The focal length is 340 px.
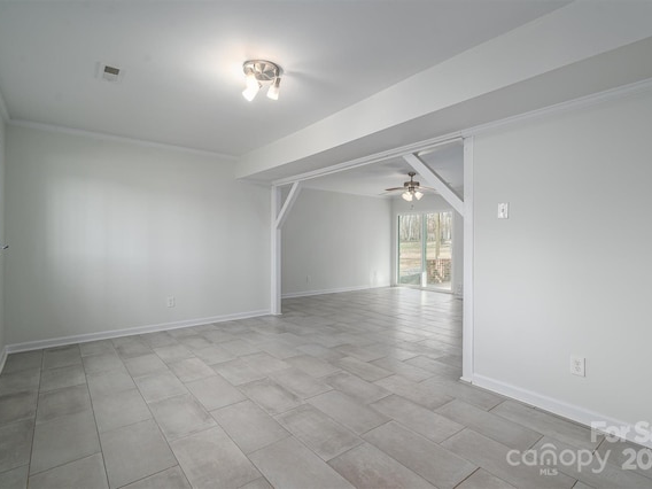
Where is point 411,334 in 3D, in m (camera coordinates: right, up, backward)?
(1.15, -1.20, -4.50)

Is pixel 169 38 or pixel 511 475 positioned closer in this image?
pixel 511 475

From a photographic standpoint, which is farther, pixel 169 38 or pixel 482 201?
pixel 482 201

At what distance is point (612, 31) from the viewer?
1.63 meters

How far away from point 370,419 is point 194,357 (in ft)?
7.08

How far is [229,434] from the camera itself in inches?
87.0

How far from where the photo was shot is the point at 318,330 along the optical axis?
478 centimetres

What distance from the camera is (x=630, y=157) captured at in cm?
206

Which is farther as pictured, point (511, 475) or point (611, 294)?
point (611, 294)

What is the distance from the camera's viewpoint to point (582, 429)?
2.17 metres

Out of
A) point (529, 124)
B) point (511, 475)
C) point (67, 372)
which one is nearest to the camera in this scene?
point (511, 475)

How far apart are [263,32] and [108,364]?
337 centimetres

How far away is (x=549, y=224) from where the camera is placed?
245 centimetres

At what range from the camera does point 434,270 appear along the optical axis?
909 centimetres

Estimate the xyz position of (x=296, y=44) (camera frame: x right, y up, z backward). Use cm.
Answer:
(-19, 133, -227)

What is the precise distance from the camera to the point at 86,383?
3052mm

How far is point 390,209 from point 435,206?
56.9 inches

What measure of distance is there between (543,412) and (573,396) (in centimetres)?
24

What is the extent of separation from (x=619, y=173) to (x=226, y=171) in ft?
15.6

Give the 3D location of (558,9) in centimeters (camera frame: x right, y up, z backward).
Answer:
(128, 129, -181)

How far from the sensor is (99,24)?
2.15 m

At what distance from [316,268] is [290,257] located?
74 cm

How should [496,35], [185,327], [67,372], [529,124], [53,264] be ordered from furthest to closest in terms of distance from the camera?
[185,327]
[53,264]
[67,372]
[529,124]
[496,35]
